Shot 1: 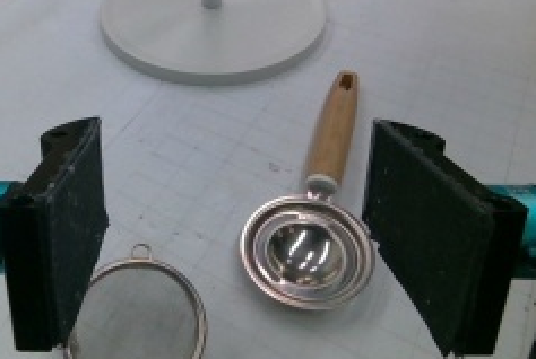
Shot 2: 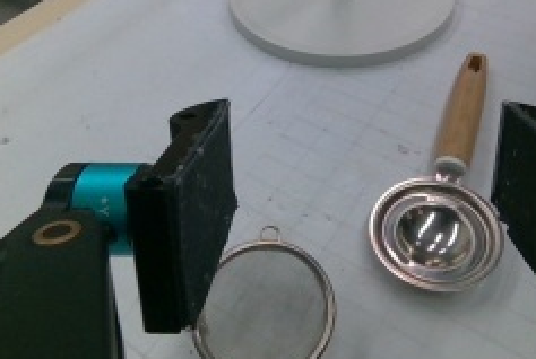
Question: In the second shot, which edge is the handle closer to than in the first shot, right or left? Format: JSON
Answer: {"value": "right"}

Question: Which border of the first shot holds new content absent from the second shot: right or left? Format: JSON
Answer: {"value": "right"}

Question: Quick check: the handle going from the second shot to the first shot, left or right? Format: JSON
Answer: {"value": "left"}

